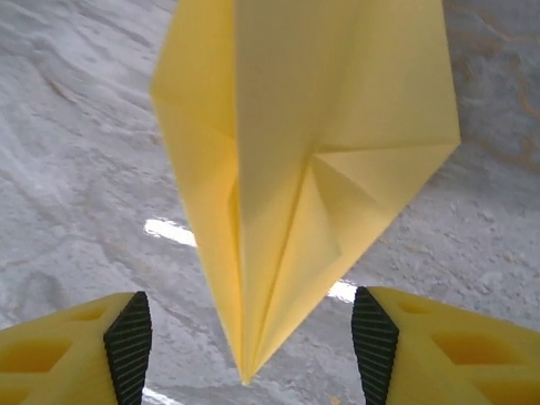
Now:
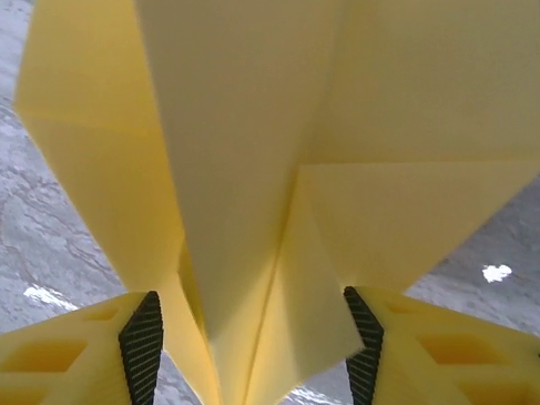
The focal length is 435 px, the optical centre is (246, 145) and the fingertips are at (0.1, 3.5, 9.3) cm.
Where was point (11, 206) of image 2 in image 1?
[98, 185]
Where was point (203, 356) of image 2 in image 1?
[231, 292]
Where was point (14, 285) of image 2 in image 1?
[90, 247]
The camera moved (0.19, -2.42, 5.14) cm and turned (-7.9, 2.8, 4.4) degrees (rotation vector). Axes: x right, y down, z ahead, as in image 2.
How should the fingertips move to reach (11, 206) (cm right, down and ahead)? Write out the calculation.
Match in image 1: (98, 185)
Lens distortion: small
Corrected for the turn = (98, 185) rotated by (7.9, -2.8, -4.4) degrees = (76, 137)
Disparity in y = 137 - 206 = -69 px
Pixels from centre = 137 - 145 = -8 px
Depth = (focal length × move down - pixels from centre × move ahead) / disparity = (435 × (-2.42) - (-8) × 5.14) / (-69) = (-1052.7 - (-41.12)) / (-69) = -1011.58 / (-69) = 14.7 cm
Right of the camera = (x - centre x) × depth / focal length = (11 - 246) × 14.7 / 435 = -7.9 cm
Down from the camera = (y - centre y) × depth / focal length = (206 - 145) × 14.7 / 435 = 2.1 cm
Offset = (right, down, depth) - fingertips = (-7.9, 2.1, 14.7) - (0.1, 3.5, 9.3) = (-8.0, -1.4, 5.4) cm
Would closing now pinch that exact spot? no
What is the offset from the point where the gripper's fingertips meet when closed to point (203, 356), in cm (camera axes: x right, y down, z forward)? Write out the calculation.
Match in image 1: (231, 292)
Lens distortion: small
Corrected for the turn = (231, 292) rotated by (7.9, -2.8, -4.4) degrees = (219, 230)
Disparity in y = 230 - 356 = -126 px
Pixels from centre = 230 - 145 = 85 px
Depth = (focal length × move down - pixels from centre × move ahead) / disparity = (435 × (-2.42) - 85 × 5.14) / (-126) = (-1052.7 - 436.9) / (-126) = -1489.6 / (-126) = 11.8 cm
Right of the camera = (x - centre x) × depth / focal length = (203 - 246) × 11.8 / 435 = -1.2 cm
Down from the camera = (y - centre y) × depth / focal length = (356 - 145) × 11.8 / 435 = 5.7 cm
Offset = (right, down, depth) - fingertips = (-1.2, 5.7, 11.8) - (0.1, 3.5, 9.3) = (-1.3, 2.2, 2.5) cm
Would closing now pinch that exact spot? no
